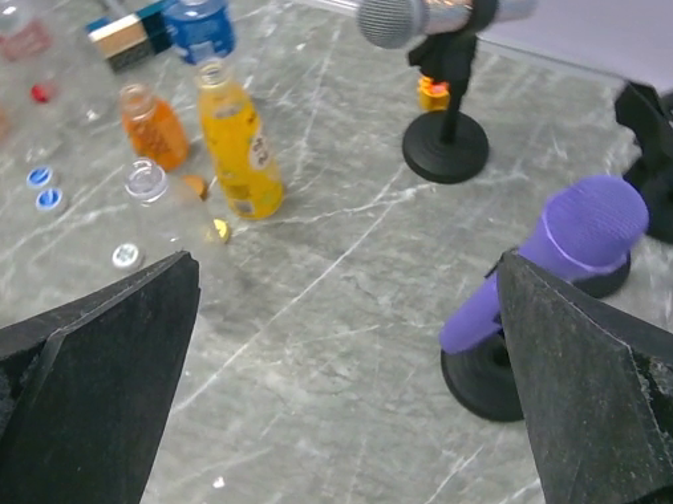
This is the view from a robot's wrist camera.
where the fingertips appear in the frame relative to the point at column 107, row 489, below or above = above
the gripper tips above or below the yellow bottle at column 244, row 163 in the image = below
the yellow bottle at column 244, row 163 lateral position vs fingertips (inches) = 4.7 left
